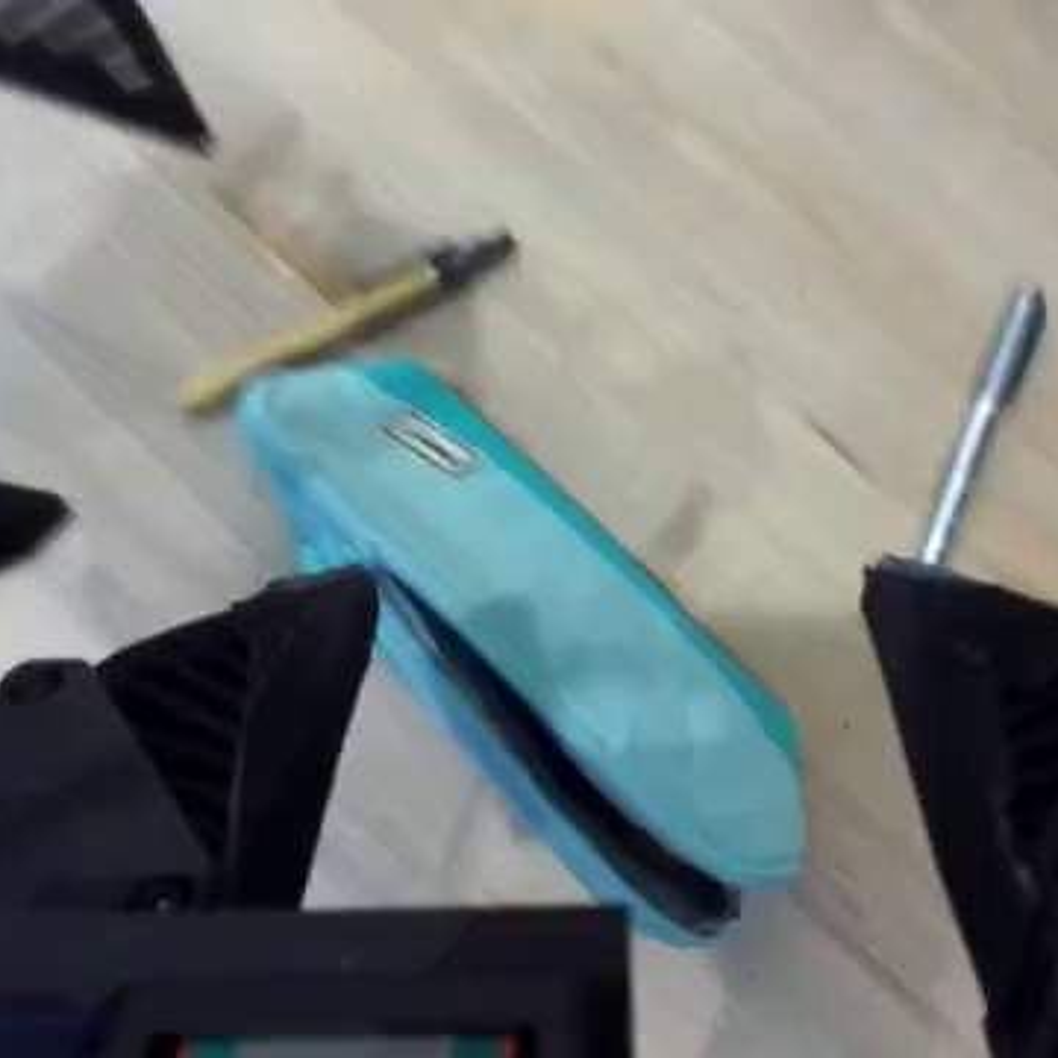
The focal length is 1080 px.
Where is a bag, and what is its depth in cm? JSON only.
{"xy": [527, 648], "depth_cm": 32.0}
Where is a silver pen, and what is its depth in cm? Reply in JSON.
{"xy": [980, 427], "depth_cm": 39.5}
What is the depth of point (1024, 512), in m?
0.40
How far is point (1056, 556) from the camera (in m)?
0.40
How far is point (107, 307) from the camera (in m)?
0.43
